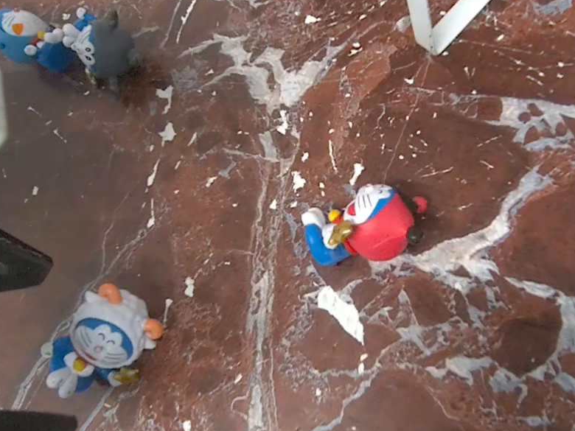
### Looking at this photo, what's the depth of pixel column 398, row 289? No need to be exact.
20 cm

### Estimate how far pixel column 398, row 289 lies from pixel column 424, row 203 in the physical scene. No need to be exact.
3 cm

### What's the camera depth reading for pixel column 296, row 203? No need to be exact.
23 cm

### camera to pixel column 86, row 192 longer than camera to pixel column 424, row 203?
Yes

